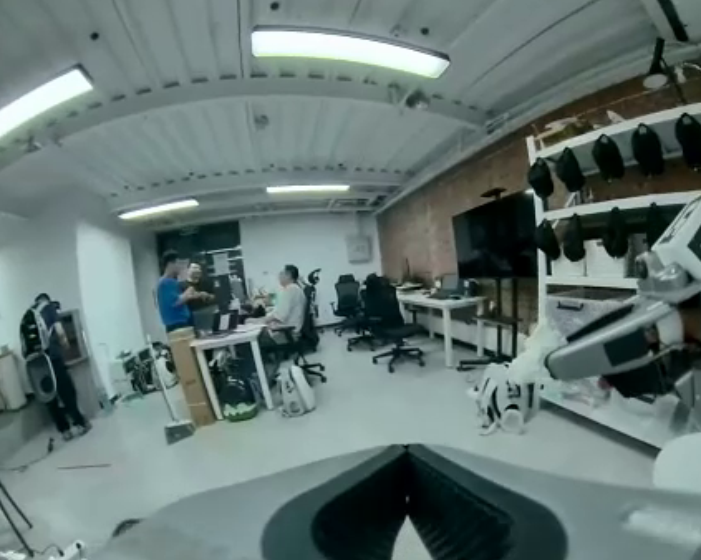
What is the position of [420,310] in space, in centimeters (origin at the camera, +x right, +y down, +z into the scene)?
(116.2, 50.4, 405.4)

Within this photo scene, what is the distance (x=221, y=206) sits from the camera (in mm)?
4058

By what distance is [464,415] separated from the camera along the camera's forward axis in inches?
61.34

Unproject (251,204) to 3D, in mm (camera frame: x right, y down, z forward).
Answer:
(-1796, -1372, 4494)

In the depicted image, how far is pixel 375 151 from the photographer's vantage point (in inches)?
131.99

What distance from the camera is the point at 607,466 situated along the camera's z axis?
2.159ft

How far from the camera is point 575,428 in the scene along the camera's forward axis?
103.7 centimetres

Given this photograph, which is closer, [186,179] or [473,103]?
[473,103]

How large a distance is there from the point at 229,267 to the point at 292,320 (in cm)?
290.7

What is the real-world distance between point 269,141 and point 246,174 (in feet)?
2.984

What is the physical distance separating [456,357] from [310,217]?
3834mm

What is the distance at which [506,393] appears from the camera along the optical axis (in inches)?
50.55

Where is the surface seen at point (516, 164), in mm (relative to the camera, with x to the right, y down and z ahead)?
(1556, -1199, 2060)

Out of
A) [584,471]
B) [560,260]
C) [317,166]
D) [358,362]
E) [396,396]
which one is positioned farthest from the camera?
[317,166]

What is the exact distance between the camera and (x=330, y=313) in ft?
16.925

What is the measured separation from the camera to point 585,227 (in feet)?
4.067

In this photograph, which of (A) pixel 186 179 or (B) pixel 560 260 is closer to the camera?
(B) pixel 560 260

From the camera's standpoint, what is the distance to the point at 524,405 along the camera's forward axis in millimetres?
1254

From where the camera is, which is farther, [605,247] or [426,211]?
[426,211]

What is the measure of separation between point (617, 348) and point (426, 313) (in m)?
3.925

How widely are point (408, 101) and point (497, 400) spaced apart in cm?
232.6

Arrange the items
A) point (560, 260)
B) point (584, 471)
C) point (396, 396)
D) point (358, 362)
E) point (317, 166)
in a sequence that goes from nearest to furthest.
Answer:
point (584, 471)
point (560, 260)
point (396, 396)
point (358, 362)
point (317, 166)

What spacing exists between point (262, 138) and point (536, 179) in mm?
2799
